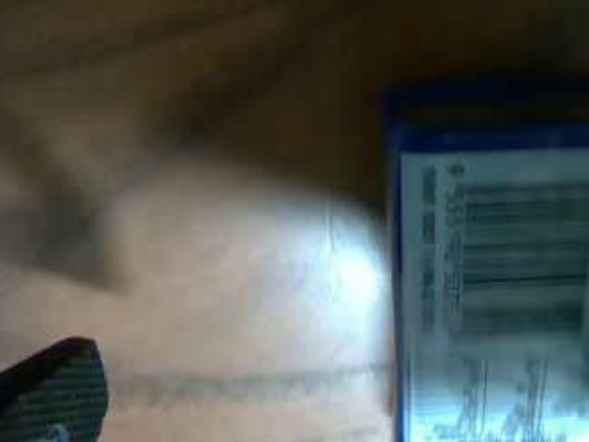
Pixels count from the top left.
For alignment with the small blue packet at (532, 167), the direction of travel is right.
